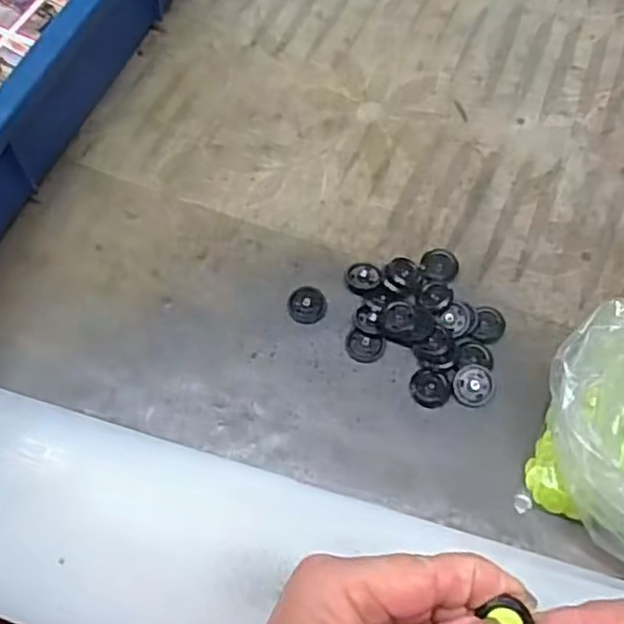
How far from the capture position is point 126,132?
16.16 inches

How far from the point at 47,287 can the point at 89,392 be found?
66mm

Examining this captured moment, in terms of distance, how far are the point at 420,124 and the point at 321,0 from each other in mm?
118

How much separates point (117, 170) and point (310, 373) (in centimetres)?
16.7

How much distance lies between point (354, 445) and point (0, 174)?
0.723ft

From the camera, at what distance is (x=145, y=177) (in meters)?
0.396

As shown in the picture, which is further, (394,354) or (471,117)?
(471,117)

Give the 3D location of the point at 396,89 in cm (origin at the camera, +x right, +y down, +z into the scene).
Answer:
(5.3, -13.8, 42.4)

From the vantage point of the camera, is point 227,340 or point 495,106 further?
point 495,106

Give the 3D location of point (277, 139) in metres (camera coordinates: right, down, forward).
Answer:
(-0.021, -0.103, 0.409)

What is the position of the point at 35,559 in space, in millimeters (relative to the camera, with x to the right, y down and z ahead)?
(-122, 109, 302)

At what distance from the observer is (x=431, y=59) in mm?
433

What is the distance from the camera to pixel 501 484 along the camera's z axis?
0.326 metres

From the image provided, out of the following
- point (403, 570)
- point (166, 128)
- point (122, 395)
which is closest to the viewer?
point (403, 570)

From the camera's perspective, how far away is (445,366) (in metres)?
0.344

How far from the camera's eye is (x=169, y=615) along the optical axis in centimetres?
29.5

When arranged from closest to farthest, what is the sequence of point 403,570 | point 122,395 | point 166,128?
point 403,570 < point 122,395 < point 166,128

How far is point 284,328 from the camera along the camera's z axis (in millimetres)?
358

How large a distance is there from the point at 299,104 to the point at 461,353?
0.606 ft

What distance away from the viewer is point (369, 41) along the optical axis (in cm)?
44.0

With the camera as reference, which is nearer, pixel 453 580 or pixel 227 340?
pixel 453 580

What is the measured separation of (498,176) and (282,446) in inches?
7.86

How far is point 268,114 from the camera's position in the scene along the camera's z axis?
0.417 metres
